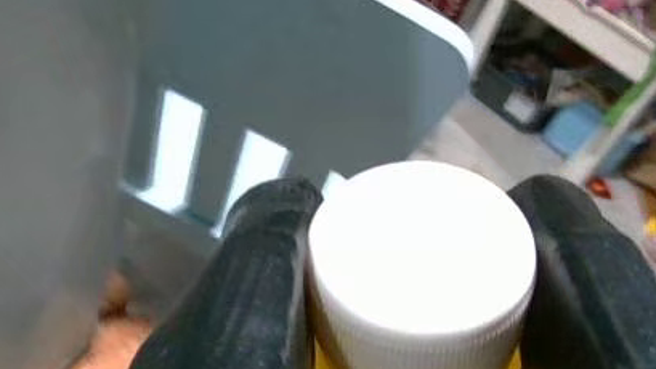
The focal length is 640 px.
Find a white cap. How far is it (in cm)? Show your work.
Pixel: (421, 246)
Edge pixels: (316, 286), (531, 286)
Size in pixels = 531 − 316 = 215 px
True size ≈ 2.5 cm
Depth = focal length × true size / size in pixels = 640 × 2.5 / 215 = 7.4 cm
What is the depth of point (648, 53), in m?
1.379
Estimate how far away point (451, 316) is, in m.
0.071
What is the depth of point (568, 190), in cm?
9.0
